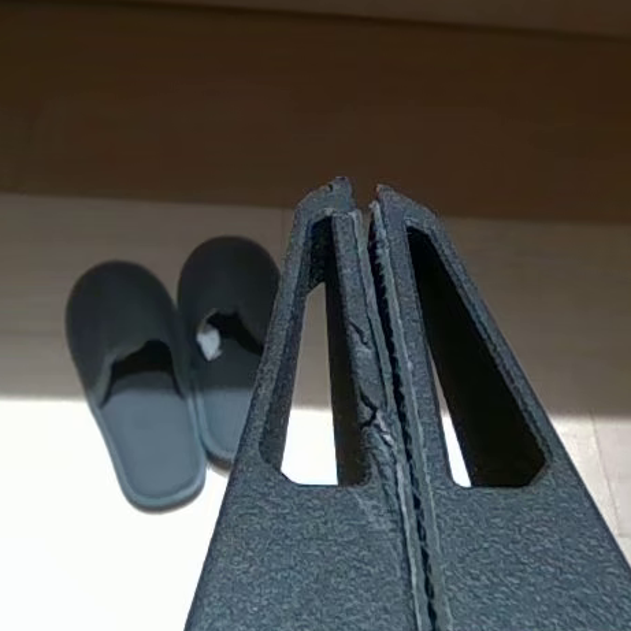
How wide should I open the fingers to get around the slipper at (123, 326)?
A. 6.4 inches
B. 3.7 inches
B
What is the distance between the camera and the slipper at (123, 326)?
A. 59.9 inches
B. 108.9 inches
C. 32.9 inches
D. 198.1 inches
C
